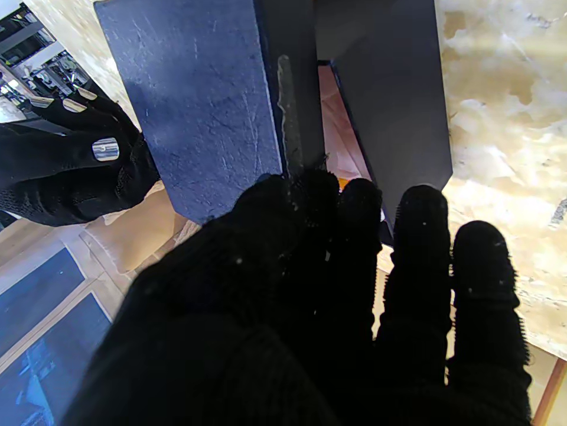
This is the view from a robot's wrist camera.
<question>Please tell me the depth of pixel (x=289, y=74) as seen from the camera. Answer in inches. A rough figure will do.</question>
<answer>~5 inches.</answer>
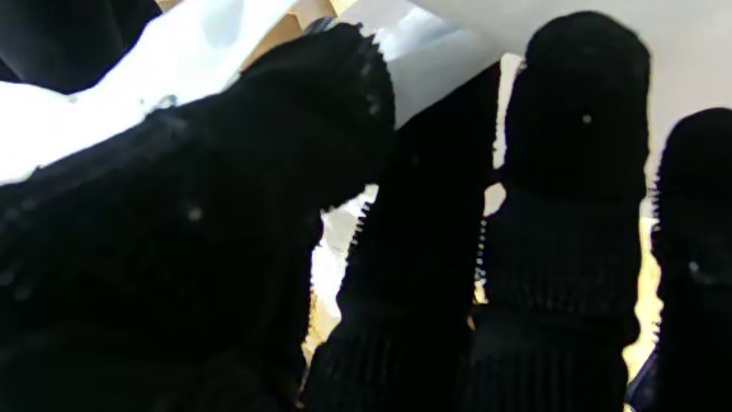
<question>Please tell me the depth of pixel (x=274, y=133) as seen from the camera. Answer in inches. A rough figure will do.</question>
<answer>~3 inches.</answer>
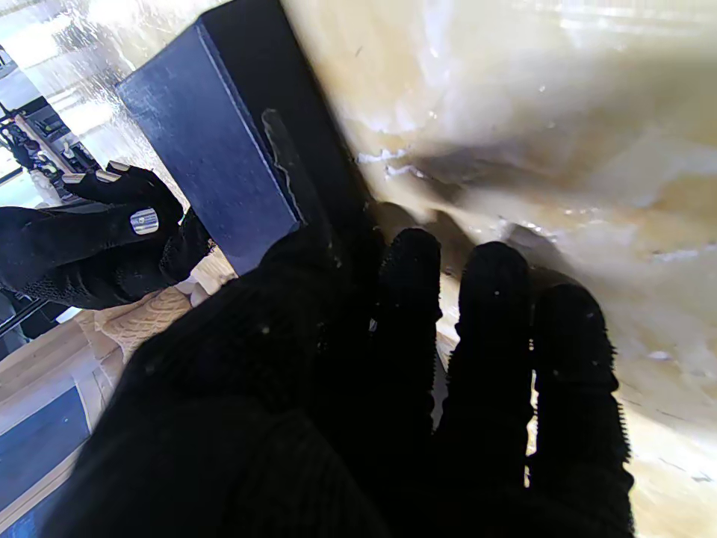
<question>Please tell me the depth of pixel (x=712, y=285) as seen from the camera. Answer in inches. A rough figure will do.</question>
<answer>~3 inches.</answer>
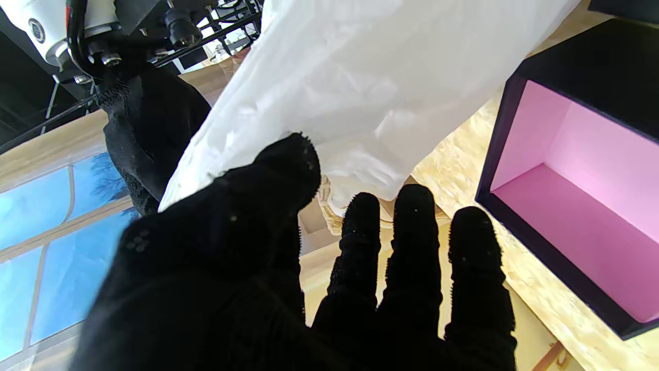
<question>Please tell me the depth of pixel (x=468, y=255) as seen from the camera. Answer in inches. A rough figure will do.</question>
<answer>~4 inches.</answer>
